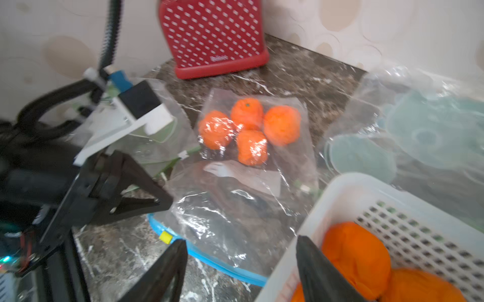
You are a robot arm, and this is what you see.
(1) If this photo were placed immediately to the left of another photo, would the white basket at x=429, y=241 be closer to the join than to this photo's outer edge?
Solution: yes
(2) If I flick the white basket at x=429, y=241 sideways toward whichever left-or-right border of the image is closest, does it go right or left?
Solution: right
